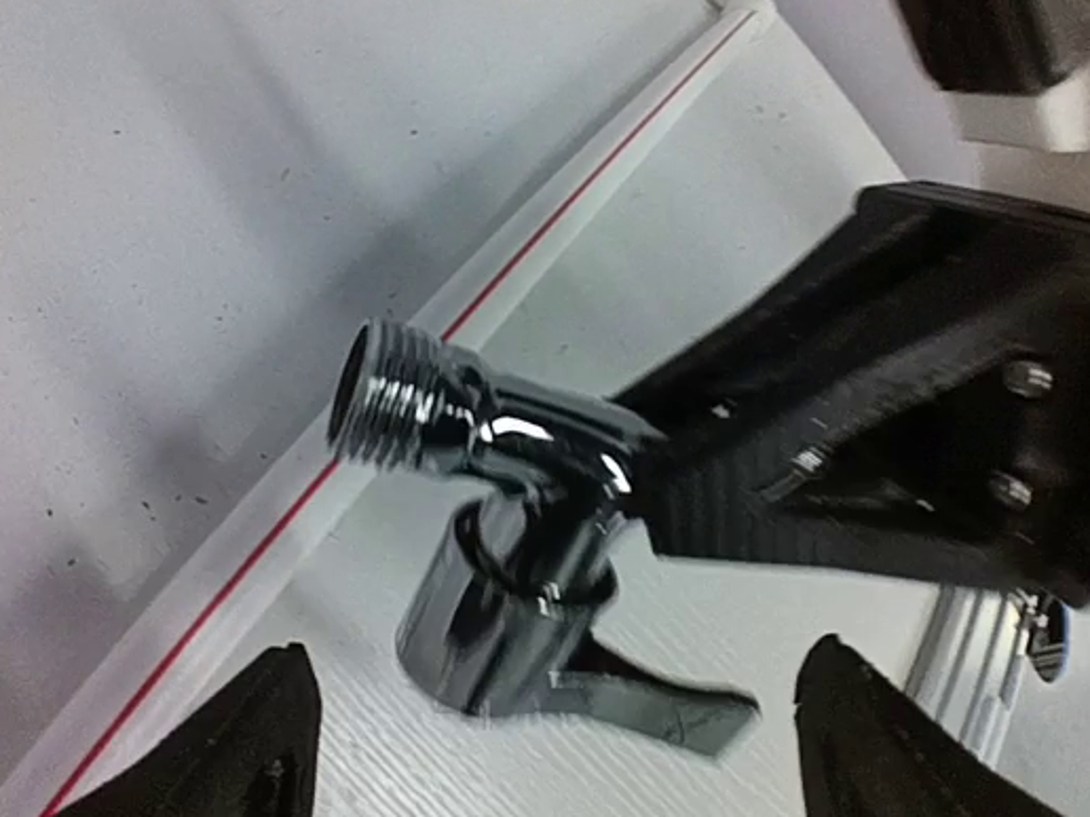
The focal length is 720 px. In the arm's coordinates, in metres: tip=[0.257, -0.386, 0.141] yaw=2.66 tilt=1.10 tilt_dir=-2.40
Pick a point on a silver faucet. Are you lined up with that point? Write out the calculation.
Silver faucet: pixel (491, 535)
Where the gripper would land if it went straight down: (524, 686)
Gap right in the image: about -0.010 m
Gap up in the image: about 0.022 m
Image right, in the arm's axes = (cos(yaw), sin(yaw)) = (cos(2.66), sin(2.66)) = (-0.886, 0.463)
Image up, in the arm's axes = (-sin(yaw), cos(yaw)) = (-0.463, -0.886)
Move = gap right * image right + gap up * image up = -0.010 * (-0.886, 0.463) + 0.022 * (-0.463, -0.886) = (-0.001, -0.024) m
New position = tip + move = (0.257, -0.386) + (-0.001, -0.024) = (0.256, -0.410) m
Length of the move = sqrt((-0.001)^2 + (-0.024)^2) = 0.024 m
Lined up (within 0.02 m)? 0.024 >= 0.02, so no
